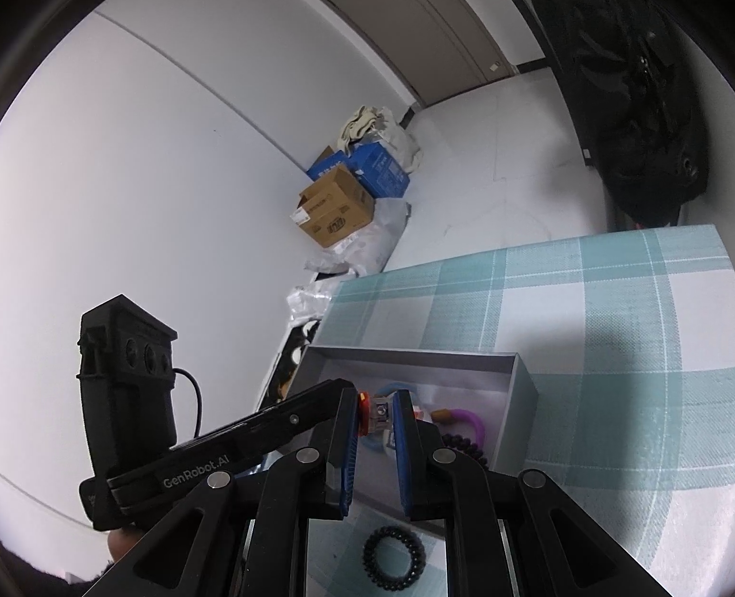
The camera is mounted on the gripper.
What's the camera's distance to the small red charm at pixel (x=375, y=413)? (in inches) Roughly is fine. 5 inches
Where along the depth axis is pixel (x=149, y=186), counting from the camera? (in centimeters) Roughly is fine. 78 centimeters
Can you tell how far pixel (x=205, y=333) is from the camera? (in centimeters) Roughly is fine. 93 centimeters
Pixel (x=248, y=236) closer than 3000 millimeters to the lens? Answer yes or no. yes
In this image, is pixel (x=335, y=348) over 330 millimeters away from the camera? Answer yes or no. no
